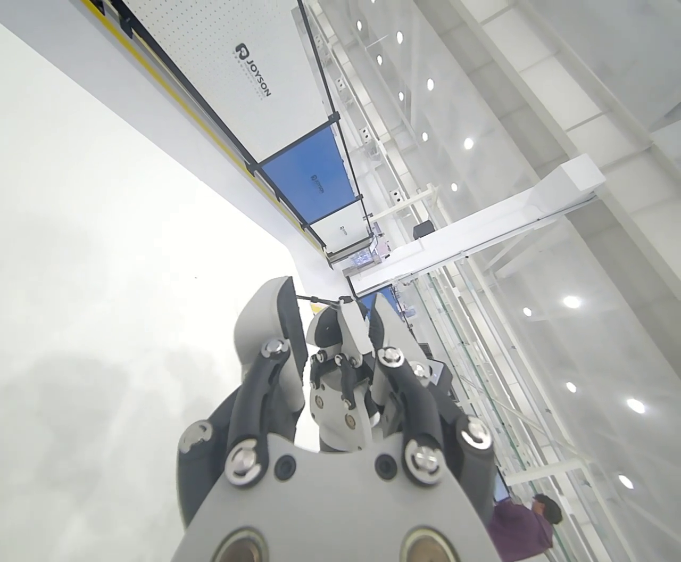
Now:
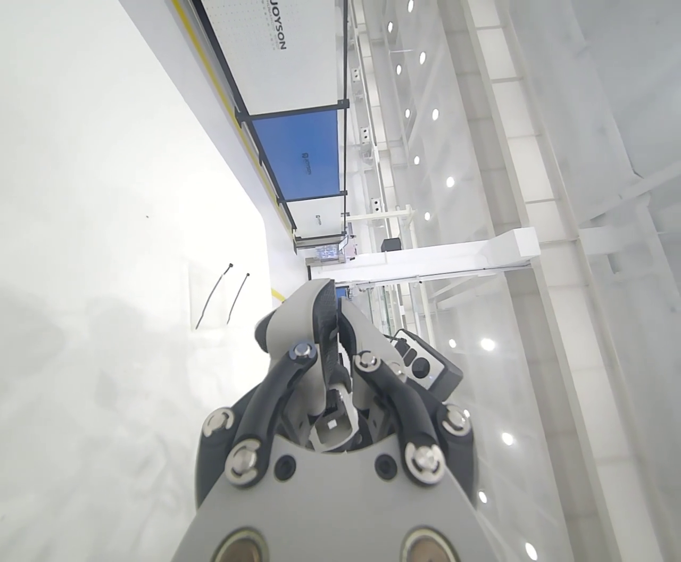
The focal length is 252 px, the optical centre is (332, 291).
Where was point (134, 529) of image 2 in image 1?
hidden
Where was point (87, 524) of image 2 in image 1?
hidden
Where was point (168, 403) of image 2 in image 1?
hidden
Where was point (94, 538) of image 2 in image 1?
hidden
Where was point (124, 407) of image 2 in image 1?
hidden
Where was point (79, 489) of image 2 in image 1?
hidden
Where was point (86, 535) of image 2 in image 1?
hidden
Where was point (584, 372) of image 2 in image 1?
out of view
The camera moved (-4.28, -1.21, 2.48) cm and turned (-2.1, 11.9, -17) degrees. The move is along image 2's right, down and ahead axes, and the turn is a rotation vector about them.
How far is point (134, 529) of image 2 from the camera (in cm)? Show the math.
Match in image 1: hidden, so can't triangulate
Depth by eye: about 20.7 cm
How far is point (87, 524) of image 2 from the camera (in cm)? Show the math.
Match in image 1: hidden, so can't triangulate
Depth by eye: about 16.4 cm
